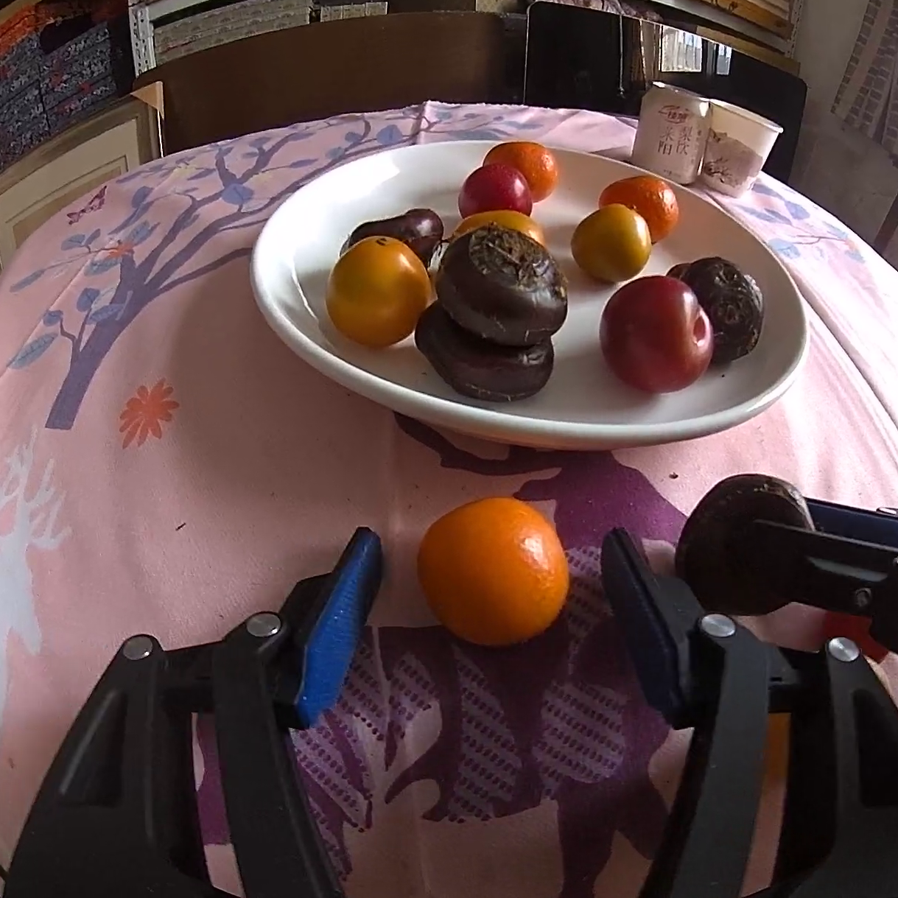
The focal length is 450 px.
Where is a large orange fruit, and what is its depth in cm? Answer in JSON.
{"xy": [494, 577], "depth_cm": 9.4}
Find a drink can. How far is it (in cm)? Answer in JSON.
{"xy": [674, 118], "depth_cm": 29.6}
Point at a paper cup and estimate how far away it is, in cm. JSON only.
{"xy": [739, 141], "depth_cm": 29.8}
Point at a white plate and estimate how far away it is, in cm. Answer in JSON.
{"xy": [584, 407], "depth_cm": 15.3}
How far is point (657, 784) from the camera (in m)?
0.09
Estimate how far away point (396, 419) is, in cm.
15.5
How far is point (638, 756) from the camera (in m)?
0.09
